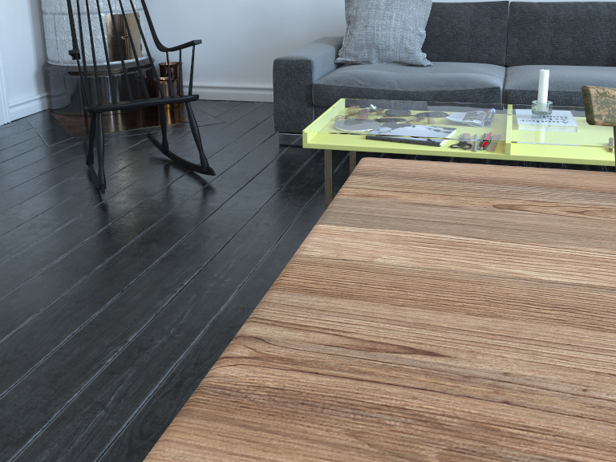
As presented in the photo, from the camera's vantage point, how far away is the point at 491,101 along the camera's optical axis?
342cm

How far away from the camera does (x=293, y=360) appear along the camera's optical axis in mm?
541

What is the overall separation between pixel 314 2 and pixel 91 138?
200 cm

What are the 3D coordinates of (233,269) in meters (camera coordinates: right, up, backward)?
(-0.25, -0.13, -2.38)

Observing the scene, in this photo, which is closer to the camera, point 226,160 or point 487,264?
point 487,264

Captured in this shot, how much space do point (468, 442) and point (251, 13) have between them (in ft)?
15.3

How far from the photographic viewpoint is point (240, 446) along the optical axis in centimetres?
45

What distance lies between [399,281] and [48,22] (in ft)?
14.8

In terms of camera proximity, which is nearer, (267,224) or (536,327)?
(536,327)

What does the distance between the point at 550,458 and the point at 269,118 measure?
415 cm

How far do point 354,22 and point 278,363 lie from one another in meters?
3.69

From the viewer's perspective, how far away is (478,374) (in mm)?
523

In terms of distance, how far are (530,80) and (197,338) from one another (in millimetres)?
2277

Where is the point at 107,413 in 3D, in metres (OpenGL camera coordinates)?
(-0.46, -0.42, -1.66)

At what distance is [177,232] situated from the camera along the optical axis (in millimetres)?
2689

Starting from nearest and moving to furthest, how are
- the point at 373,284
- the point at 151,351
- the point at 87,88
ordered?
1. the point at 373,284
2. the point at 151,351
3. the point at 87,88

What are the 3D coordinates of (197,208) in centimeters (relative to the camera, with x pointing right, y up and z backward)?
(-46, 9, -292)

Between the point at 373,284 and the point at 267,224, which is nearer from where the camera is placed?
the point at 373,284

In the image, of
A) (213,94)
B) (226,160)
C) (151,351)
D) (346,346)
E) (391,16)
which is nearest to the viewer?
(346,346)

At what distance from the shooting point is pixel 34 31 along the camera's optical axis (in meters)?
4.66

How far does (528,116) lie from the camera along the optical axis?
10.3 meters

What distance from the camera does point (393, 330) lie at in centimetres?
58

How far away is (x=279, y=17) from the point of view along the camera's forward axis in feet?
15.5
